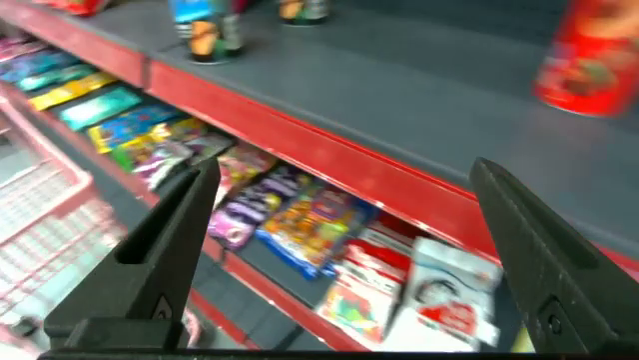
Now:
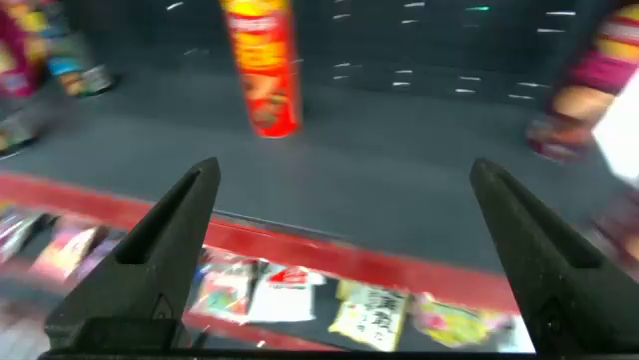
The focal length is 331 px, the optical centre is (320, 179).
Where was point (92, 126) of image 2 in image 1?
[304, 52]
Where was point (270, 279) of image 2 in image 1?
[422, 311]
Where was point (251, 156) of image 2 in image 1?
[548, 128]
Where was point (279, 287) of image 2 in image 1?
[431, 326]
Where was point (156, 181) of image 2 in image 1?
[406, 128]
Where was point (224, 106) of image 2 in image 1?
[477, 62]
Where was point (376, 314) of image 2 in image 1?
out of view
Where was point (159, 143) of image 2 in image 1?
[396, 85]
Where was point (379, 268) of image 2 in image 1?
out of view
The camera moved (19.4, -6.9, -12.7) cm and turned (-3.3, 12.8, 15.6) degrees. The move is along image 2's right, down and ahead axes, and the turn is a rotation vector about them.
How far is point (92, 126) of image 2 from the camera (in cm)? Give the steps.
Match in image 1: (304, 52)
Lens distortion: small
Without the rotation = (304, 52) rotated by (3.3, -12.8, -15.6) degrees = (188, 43)
Shift in x = 188 - 92 = 96 px
Pixels from centre = 188 - 320 = -132 px
Depth = (focal length * move right - pixels from centre * move ahead) / shift = (331 * 19.4 - (-132) * (-12.7)) / 96 = (6421.4 - 1676.4) / 96 = 4745 / 96 = 49.4 cm
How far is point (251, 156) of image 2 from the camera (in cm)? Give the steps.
Match in image 1: (548, 128)
Lens distortion: small
Without the rotation = (548, 128) rotated by (3.3, -12.8, -15.6) degrees = (434, 70)
Shift in x = 434 - 251 = 183 px
Pixels from centre = 434 - 320 = 114 px
Depth = (focal length * move right - pixels from centre * move ahead) / shift = (331 * 19.4 - 114 * (-12.7)) / 183 = (6421.4 - (-1447.8)) / 183 = 7869.2 / 183 = 43.0 cm
